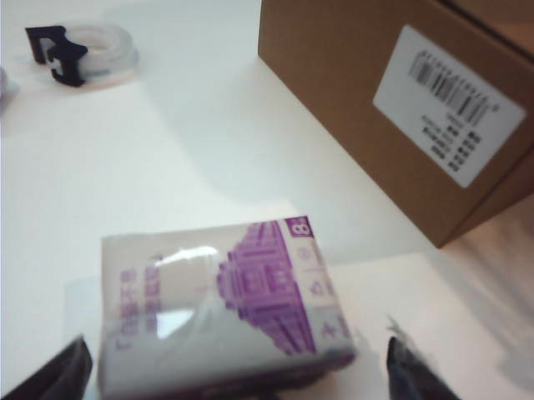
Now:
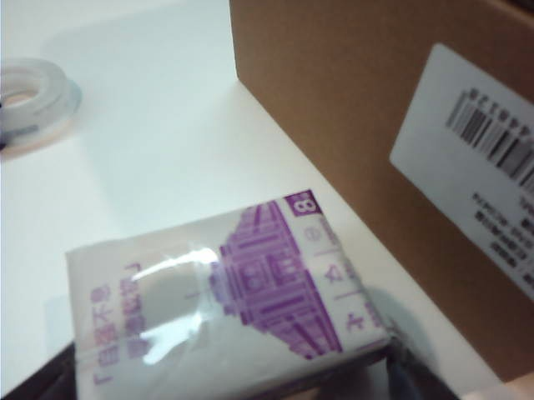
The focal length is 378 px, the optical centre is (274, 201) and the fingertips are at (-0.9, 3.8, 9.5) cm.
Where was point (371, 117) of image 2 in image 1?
[363, 75]
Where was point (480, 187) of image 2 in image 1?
[426, 111]
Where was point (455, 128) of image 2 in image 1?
[413, 75]
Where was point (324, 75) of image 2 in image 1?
[332, 48]
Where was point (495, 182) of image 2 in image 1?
[434, 105]
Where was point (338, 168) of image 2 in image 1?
[336, 116]
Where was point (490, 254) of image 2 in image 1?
[430, 154]
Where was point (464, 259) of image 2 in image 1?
[415, 162]
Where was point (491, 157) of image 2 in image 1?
[433, 89]
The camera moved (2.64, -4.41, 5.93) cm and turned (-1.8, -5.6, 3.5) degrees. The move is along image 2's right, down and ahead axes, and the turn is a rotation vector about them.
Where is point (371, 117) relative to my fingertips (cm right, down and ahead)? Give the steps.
In image 1: (363, 75)
Lens distortion: small
Without the rotation = (363, 75) rotated by (1.8, 5.6, -3.5) degrees = (396, 51)
Shift in y = 51 - 117 = -66 px
Pixels from centre = 51 - 201 = -150 px
Depth = (focal length * move down - pixels from centre * move ahead) / shift = (378 * (-4.41) - (-150) * 5.93) / (-66) = (-1666.98 - (-889.5)) / (-66) = -777.48 / (-66) = 11.8 cm
Right of the camera = (x - centre x) * depth / focal length = (371 - 274) * 11.8 / 378 = 3.0 cm
Down from the camera = (y - centre y) * depth / focal length = (117 - 201) * 11.8 / 378 = -2.6 cm
From the fingertips = (right, down, depth) - fingertips = (3.0, -2.6, 11.8) - (-0.9, 3.8, 9.5) = (3.9, -6.4, 2.3) cm
If I closed now, would that point be between the fingertips? no
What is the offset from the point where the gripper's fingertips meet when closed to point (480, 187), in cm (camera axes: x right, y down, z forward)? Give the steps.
In image 1: (426, 111)
Lens distortion: small
Without the rotation = (426, 111) rotated by (1.8, 5.6, -3.5) degrees = (466, 83)
Shift in y = 83 - 187 = -104 px
Pixels from centre = 83 - 201 = -118 px
Depth = (focal length * move down - pixels from centre * move ahead) / shift = (378 * (-4.41) - (-118) * 5.93) / (-104) = (-1666.98 - (-699.74)) / (-104) = -967.24 / (-104) = 9.3 cm
Right of the camera = (x - centre x) * depth / focal length = (480 - 274) * 9.3 / 378 = 5.1 cm
Down from the camera = (y - centre y) * depth / focal length = (187 - 201) * 9.3 / 378 = -0.3 cm
From the fingertips = (right, down, depth) - fingertips = (5.1, -0.3, 9.3) - (-0.9, 3.8, 9.5) = (6.0, -4.1, -0.2) cm
If I closed now, would that point be between the fingertips? no
